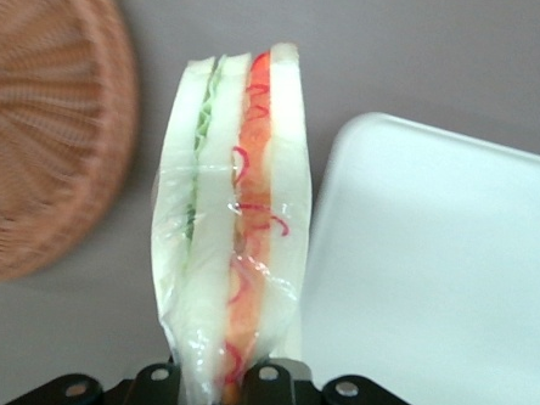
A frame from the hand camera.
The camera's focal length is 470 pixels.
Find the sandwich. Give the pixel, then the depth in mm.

(230, 229), 145 millimetres

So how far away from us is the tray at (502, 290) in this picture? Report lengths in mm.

Approximately 415 millimetres.

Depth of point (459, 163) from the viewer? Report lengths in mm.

Approximately 389 millimetres.

